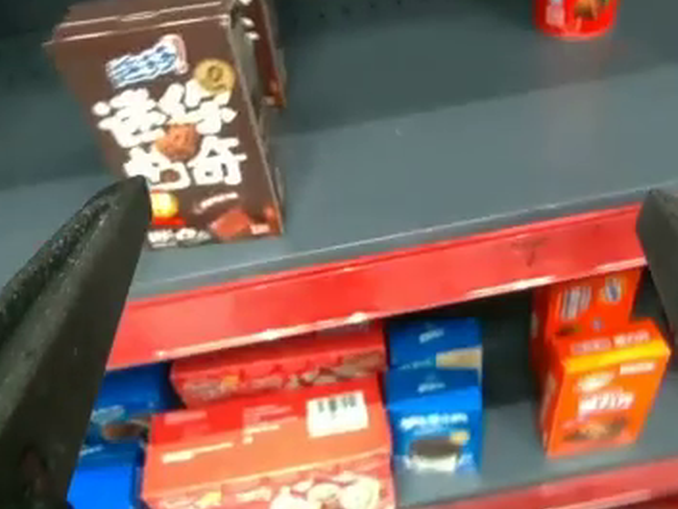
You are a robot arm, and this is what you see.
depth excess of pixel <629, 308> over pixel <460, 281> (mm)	292
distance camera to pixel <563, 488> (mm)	678
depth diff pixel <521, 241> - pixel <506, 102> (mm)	-85
